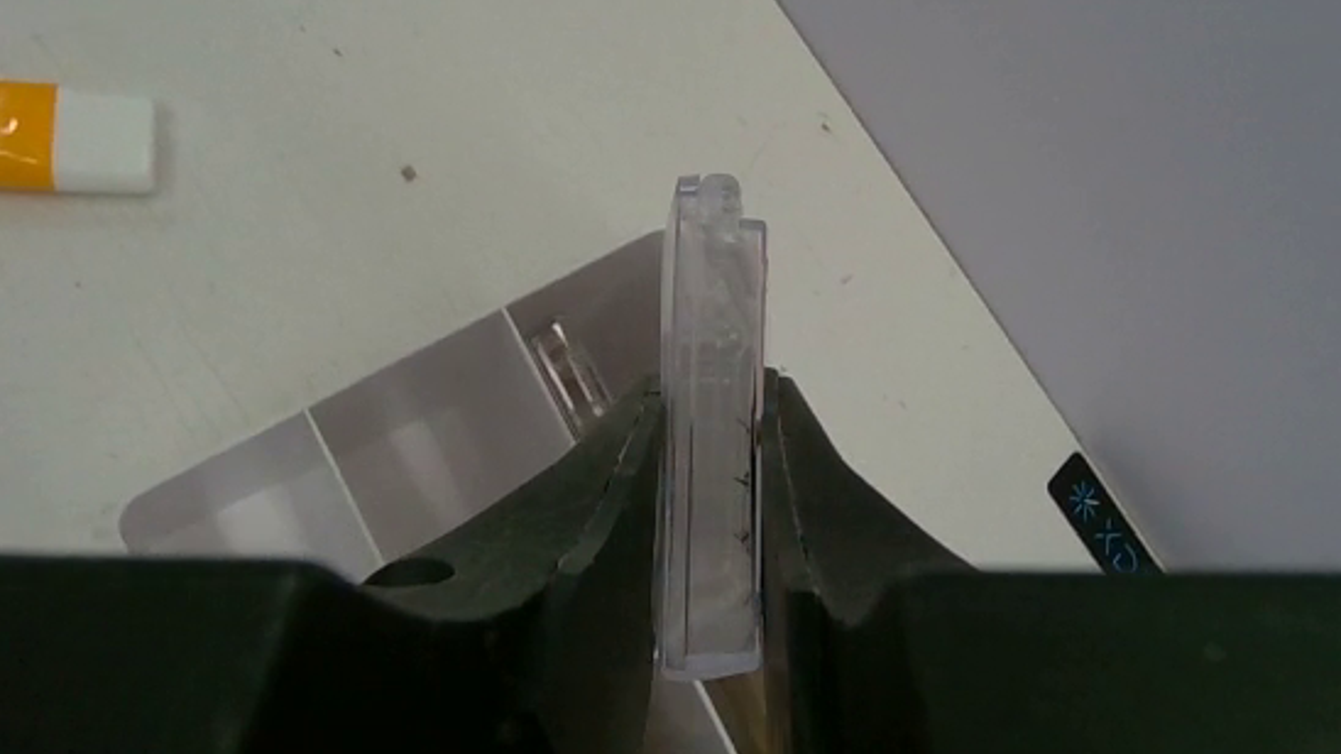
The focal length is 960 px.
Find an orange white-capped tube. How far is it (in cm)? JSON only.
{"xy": [50, 138], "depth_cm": 29.8}
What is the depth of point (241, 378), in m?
0.32
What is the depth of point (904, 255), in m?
0.48
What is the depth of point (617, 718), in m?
0.09
